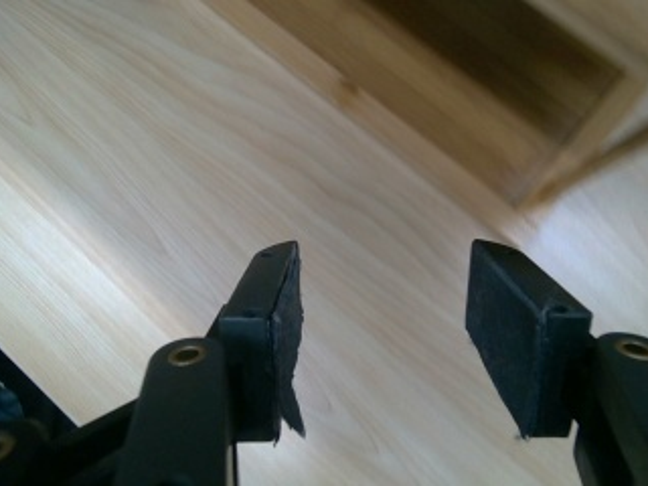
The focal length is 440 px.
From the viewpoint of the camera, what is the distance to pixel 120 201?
32.0cm

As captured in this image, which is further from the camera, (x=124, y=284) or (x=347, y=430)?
(x=124, y=284)

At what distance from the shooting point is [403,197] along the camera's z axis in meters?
0.306

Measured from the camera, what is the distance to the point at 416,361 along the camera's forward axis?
0.289 m

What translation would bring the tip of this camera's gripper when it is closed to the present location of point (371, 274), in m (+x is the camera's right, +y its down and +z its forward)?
(0.017, 0.015, 0.188)

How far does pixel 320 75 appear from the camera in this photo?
32.2 centimetres

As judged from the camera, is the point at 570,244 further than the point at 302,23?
No

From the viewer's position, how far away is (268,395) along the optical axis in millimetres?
78

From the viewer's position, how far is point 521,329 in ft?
0.256

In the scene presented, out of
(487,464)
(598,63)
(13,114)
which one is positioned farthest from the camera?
(13,114)

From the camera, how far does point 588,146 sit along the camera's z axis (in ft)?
0.981

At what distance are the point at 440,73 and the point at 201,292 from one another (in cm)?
23.0

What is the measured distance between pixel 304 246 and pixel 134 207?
0.407 ft

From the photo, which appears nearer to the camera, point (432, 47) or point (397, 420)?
point (397, 420)

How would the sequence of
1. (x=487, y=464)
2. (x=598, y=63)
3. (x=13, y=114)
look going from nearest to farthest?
1. (x=487, y=464)
2. (x=598, y=63)
3. (x=13, y=114)

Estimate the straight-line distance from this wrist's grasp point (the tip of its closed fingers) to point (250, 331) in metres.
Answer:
0.046

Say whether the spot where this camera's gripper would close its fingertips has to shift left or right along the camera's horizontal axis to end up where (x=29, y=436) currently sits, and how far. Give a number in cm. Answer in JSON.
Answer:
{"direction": "left", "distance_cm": 5.4}

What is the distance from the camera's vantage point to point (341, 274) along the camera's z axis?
30.1 cm

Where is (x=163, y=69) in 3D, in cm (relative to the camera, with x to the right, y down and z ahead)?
(-11.9, -12.9, 33.3)

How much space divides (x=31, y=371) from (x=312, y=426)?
0.193 meters

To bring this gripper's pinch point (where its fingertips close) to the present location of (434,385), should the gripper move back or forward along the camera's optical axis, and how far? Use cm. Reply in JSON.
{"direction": "forward", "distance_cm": 17.4}

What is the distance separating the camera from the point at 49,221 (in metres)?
0.321

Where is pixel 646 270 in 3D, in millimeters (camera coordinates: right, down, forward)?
(221, 19, 286)

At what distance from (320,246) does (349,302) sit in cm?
4.3

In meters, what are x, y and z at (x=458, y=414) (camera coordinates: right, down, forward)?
(0.088, 0.112, 0.282)

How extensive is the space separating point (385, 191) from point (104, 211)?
0.654ft

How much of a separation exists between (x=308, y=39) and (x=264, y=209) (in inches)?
5.19
